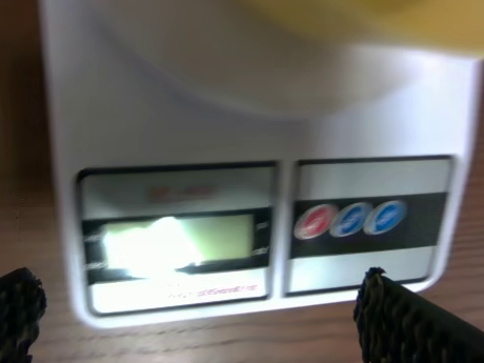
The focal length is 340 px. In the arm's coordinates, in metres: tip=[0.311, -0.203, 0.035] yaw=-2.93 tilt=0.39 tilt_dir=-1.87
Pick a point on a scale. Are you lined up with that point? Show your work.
Scale: pixel (235, 210)
Where the gripper would land: (187, 260)
Gap right in the picture ≈ 0.017 m
Gap up in the picture ≈ 0.018 m
Picture right, in the arm's axes = (cos(yaw), sin(yaw)) = (cos(-2.93), sin(-2.93)) = (-0.978, -0.210)
Picture up, in the arm's axes = (-sin(yaw), cos(yaw)) = (0.210, -0.978)
Move = gap right × picture right + gap up × picture up = 0.017 × (-0.978, -0.210) + 0.018 × (0.210, -0.978) = (-0.013, -0.021) m
New position = tip + move = (0.311, -0.203) + (-0.013, -0.021) = (0.298, -0.224) m
Distance to move = √((-0.013)² + (-0.021)²) = 0.025 m
Lined up (within 0.02 m)? 0.025 ≥ 0.02, so no
